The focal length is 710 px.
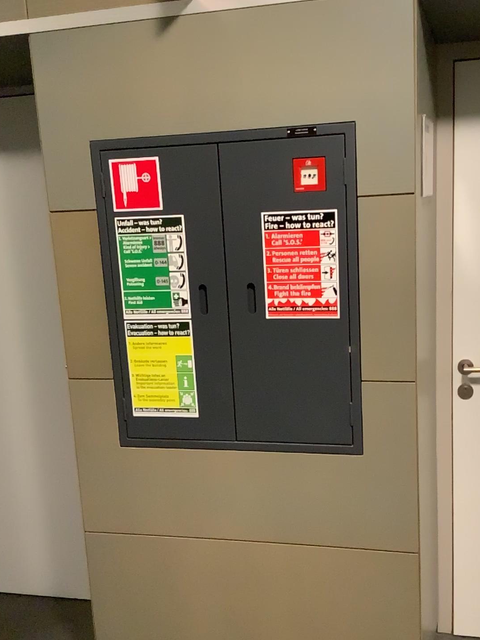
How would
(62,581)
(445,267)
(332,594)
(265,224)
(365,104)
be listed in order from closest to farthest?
(365,104)
(265,224)
(332,594)
(445,267)
(62,581)

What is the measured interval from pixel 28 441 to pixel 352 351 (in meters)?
1.54

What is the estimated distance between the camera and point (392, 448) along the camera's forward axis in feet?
6.51

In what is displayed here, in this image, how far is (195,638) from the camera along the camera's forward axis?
7.41ft

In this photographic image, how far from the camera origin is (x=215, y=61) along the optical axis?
6.24 feet

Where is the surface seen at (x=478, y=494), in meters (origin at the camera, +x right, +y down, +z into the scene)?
(0.83, 0.61, 2.42)

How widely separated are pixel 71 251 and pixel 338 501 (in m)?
1.06

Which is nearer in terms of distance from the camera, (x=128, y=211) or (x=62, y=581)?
(x=128, y=211)

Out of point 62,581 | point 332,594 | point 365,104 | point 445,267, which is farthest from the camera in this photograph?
point 62,581

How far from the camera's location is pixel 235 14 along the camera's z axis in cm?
186

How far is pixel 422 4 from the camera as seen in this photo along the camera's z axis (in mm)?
1872

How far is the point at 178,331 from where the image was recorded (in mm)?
2073

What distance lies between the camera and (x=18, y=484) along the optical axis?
2922 mm

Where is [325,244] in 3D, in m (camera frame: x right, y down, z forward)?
(0.23, -0.20, 1.91)

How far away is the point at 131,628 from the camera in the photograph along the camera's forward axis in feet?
7.60

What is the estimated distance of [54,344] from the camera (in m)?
2.78

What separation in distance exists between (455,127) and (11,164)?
1.58 metres

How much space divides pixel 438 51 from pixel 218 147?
810 millimetres

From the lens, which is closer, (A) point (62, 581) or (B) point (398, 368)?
(B) point (398, 368)

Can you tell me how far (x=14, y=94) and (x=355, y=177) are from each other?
4.60ft

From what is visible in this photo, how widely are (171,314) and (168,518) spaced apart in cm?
64

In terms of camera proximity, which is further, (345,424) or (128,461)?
(128,461)

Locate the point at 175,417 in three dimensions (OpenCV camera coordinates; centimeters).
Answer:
(-19, 29, 213)
